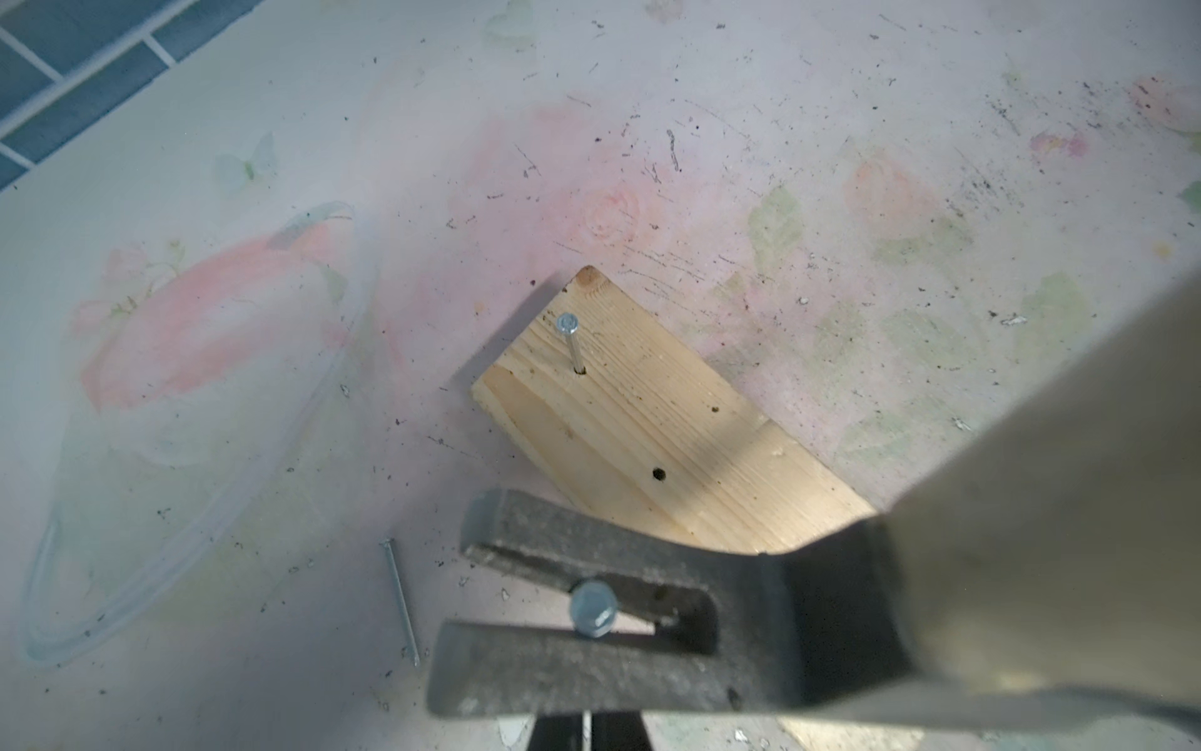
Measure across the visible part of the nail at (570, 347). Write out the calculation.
Physical size ≈ 2.4 cm
Edge pixels: (565, 313), (574, 371)
Apparent size = √((574 - 565)² + (371 - 313)²) = 59 px
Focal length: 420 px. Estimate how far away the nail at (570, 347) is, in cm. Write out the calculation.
Depth = focal length × physical size / apparent size = 420 × 2.4 / 59 = 17.1 cm
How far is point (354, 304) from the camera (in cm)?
23.9
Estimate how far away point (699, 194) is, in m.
0.24
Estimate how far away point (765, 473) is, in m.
0.16
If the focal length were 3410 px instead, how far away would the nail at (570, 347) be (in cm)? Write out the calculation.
Depth = focal length × physical size / apparent size = 3410 × 2.4 / 59 = 138.7 cm
